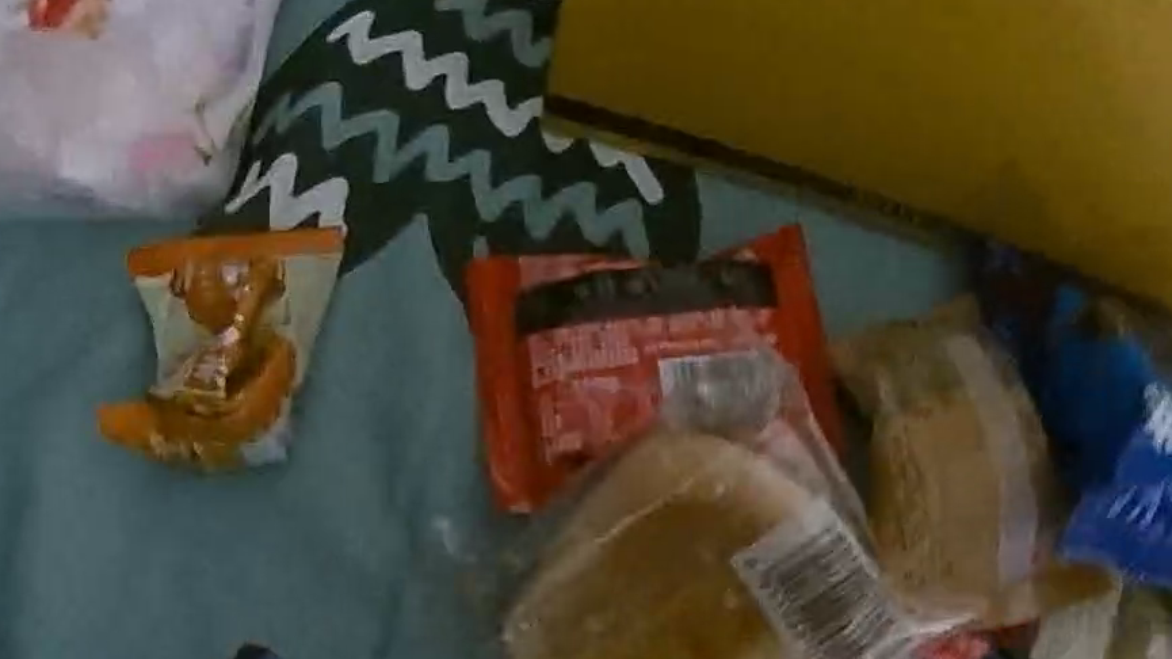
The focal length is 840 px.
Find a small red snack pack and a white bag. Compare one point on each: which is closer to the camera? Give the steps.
Small red snack pack: pixel (586, 345), depth ~ 18.9 cm
White bag: pixel (81, 63), depth ~ 16.1 cm
Depths: 16.1 < 18.9
Closer: white bag
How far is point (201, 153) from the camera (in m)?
0.18
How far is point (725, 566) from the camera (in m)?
0.15
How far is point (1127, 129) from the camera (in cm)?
16.3
